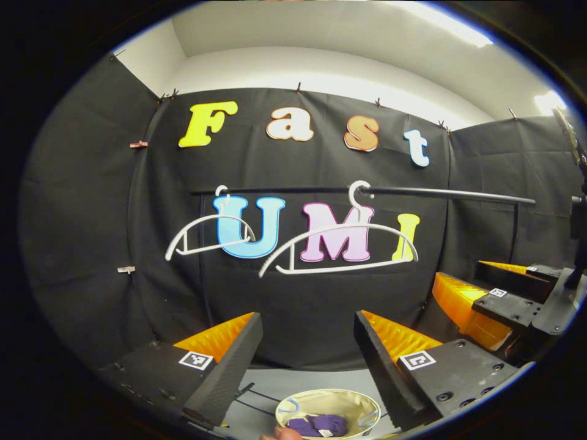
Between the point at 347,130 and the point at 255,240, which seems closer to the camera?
the point at 255,240

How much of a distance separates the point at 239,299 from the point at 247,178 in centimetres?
67.3

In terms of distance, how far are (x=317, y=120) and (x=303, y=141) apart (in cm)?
16.7

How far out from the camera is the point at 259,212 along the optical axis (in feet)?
2.905

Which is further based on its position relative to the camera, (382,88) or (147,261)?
(382,88)

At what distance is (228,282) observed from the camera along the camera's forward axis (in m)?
0.875

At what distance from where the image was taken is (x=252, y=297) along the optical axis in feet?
2.880

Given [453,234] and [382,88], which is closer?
[453,234]

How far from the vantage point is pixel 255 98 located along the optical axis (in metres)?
0.889

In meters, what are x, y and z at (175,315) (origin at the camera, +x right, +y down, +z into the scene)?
(-0.704, 0.619, 0.856)

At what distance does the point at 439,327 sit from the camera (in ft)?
2.479

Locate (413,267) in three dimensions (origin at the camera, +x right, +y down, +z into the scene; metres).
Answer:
(0.669, 0.304, 0.924)

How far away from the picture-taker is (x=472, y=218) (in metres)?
0.749

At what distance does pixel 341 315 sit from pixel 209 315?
706 mm

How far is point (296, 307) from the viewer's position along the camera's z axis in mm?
878

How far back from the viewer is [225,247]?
87.4cm

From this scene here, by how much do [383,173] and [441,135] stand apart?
679 millimetres
